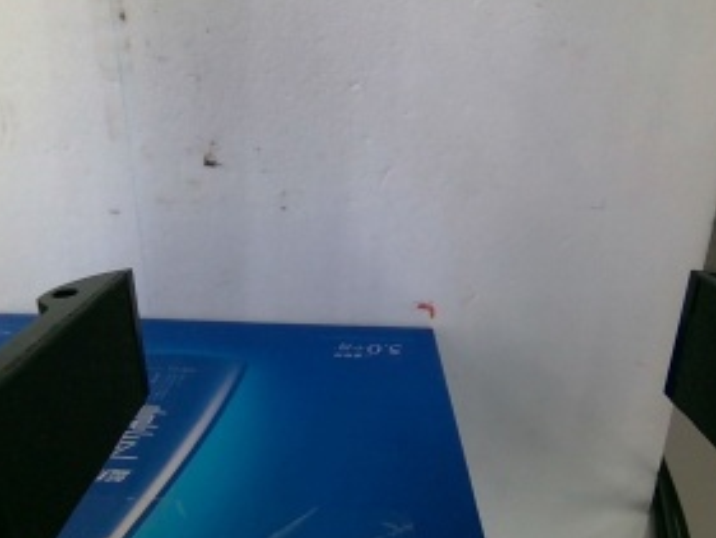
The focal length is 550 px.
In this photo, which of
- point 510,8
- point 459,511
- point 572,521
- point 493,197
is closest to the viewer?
point 459,511

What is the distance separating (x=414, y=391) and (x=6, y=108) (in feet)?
0.78

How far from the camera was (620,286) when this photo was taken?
28.9 cm

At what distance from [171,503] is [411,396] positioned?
0.339 feet

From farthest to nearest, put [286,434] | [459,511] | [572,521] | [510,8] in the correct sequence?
[572,521] → [510,8] → [286,434] → [459,511]

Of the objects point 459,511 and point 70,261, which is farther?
point 70,261

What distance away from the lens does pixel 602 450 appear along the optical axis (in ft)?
1.04

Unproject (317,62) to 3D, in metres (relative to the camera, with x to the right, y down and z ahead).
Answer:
(-0.019, -0.096, 0.258)

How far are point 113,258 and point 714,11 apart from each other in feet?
1.02

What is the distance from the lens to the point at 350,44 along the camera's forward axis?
10.09 inches

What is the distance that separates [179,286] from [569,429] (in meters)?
0.23

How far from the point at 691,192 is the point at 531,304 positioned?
0.10 metres

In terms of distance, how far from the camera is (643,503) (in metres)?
0.33

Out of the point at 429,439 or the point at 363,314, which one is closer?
the point at 429,439

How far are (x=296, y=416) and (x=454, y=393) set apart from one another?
0.408 ft

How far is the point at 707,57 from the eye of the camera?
10.07 inches

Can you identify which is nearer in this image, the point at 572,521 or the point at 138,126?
the point at 138,126

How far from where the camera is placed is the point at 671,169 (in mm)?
271

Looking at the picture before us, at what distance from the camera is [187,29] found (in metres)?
0.26

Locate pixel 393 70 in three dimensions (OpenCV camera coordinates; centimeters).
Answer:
(1.7, -9.3, 25.9)

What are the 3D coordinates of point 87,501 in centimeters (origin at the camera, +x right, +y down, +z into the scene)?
(-8.2, 7.1, 16.5)

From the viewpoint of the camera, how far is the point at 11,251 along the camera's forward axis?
28.7cm

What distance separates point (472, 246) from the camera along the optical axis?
11.16 inches
